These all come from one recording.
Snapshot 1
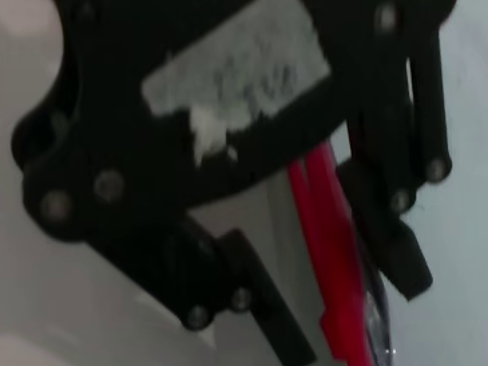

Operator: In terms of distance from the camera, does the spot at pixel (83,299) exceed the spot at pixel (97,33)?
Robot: Yes.
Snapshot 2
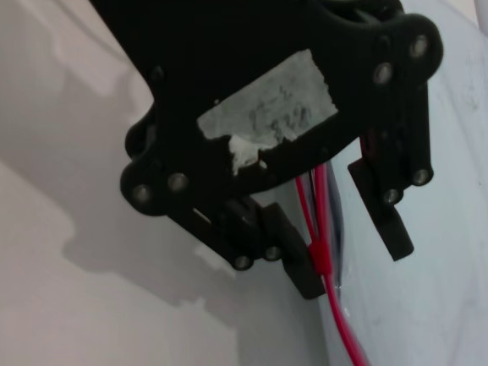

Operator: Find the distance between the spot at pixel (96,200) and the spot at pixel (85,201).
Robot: About 5 mm.
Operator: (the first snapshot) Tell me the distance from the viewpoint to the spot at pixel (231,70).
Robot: About 135 mm.
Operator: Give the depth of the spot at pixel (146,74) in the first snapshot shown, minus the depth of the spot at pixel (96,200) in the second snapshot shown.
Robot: -80 mm.
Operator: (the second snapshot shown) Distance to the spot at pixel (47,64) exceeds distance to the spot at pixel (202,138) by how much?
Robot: About 83 mm.
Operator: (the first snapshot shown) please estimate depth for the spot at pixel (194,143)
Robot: About 138 mm.
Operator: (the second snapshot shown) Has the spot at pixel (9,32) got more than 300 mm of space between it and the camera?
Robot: No.
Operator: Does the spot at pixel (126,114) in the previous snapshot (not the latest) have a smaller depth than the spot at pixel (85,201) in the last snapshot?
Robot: Yes.
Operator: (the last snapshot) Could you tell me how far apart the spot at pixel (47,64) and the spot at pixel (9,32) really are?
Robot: About 18 mm.
